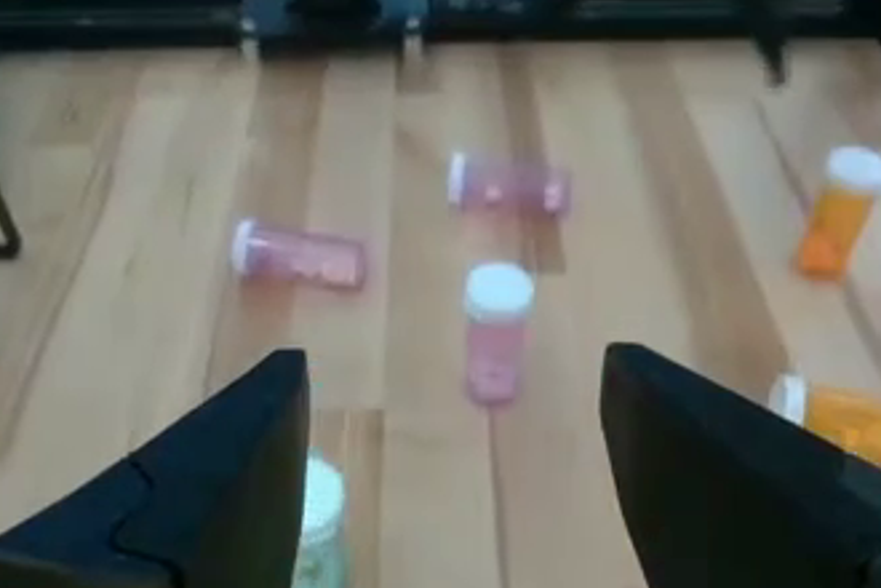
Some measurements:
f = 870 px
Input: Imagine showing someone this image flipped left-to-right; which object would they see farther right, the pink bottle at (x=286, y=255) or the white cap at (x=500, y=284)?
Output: the pink bottle
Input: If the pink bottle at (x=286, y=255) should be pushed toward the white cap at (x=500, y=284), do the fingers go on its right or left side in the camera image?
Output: left
